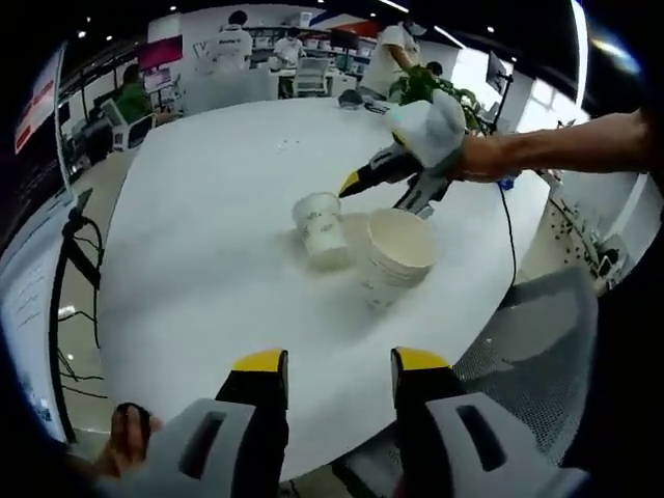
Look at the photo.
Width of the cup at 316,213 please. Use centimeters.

5.2 centimeters

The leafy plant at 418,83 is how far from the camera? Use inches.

23.4 inches

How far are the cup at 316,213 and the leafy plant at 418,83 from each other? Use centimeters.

72.0 centimeters

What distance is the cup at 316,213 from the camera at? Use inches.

10.9 inches

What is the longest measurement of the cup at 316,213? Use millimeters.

103 millimeters

